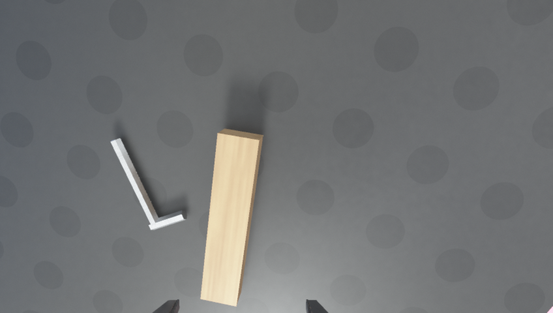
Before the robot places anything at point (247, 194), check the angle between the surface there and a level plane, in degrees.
roughly 1°
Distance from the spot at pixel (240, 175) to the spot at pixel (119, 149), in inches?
roughly 3.1 inches
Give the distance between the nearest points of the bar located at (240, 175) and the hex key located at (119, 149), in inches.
roughly 0.7 inches
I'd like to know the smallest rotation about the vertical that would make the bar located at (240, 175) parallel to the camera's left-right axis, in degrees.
roughly 82°
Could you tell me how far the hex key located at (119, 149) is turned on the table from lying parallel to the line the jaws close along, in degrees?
roughly 68°
